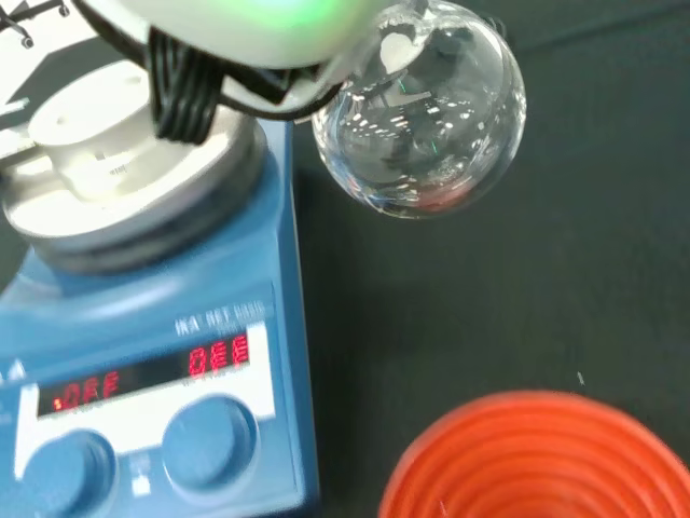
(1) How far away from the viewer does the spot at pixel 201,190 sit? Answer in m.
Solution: approximately 0.322 m
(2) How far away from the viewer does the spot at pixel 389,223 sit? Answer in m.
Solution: approximately 0.378 m
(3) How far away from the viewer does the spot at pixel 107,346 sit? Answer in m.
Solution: approximately 0.293 m
